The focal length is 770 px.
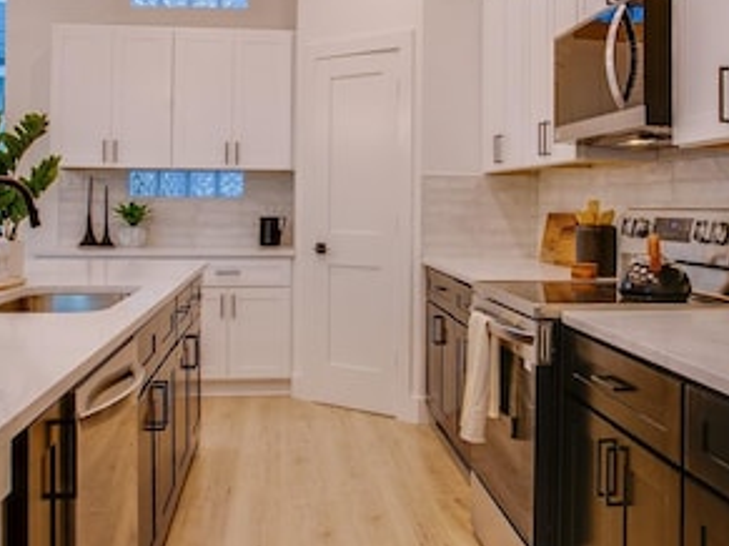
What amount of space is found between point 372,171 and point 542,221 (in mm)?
1025

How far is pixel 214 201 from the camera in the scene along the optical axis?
5.51 meters

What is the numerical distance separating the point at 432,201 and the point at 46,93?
2.95 meters

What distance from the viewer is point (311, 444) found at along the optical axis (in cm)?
404

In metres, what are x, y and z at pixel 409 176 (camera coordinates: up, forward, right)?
(0.56, 4.40, 0.26)

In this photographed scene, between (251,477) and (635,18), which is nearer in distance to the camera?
(635,18)

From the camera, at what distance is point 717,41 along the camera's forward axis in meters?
1.99

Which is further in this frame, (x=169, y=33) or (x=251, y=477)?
(x=169, y=33)

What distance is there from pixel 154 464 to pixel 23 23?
4.15 m

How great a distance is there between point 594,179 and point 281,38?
8.10 ft

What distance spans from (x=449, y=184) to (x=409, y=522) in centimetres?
199

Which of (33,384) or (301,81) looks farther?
(301,81)

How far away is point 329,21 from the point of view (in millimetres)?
4722

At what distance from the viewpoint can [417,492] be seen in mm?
3376

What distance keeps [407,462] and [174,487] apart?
48.9 inches

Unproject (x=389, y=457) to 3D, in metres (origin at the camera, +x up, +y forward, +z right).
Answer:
(-0.89, 3.84, 0.12)

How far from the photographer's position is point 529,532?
2251 millimetres

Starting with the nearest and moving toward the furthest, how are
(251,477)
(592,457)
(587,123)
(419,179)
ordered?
1. (592,457)
2. (587,123)
3. (251,477)
4. (419,179)

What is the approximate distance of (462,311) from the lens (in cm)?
340

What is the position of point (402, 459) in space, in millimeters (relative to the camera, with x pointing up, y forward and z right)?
(-888, 3802, 183)

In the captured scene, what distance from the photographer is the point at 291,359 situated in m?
5.05

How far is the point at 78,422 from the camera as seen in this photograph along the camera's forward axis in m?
1.45

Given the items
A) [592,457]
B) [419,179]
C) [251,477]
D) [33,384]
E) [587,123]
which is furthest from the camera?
[419,179]
